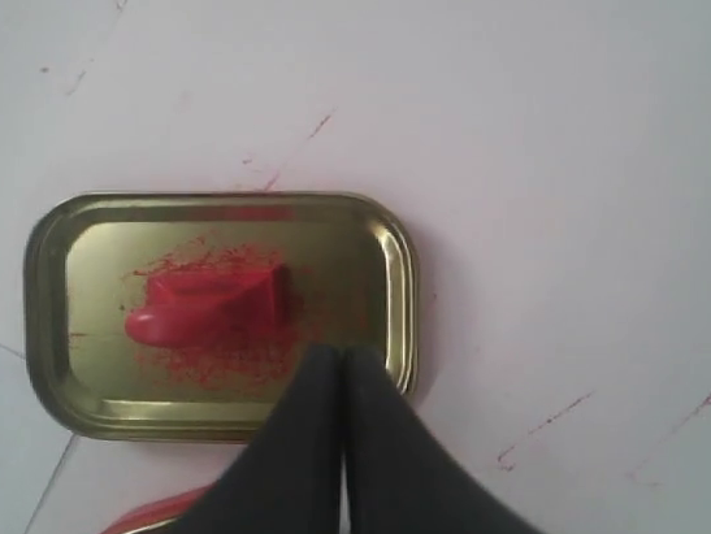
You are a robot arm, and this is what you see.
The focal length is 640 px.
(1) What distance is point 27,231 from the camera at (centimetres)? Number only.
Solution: 23.2
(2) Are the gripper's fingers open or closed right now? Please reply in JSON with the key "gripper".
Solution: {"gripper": "closed"}
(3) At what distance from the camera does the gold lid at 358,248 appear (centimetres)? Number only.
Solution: 21.6
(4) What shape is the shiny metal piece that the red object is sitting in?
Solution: It is a rectangle with rounded corners.
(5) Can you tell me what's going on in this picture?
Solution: Dark gripper fingers reach in over a white surface with red smears, near a shallow gold-coloured metal tray or lid holding a red object with a rounded handle.
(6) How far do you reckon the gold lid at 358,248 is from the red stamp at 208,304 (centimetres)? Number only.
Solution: 5.5
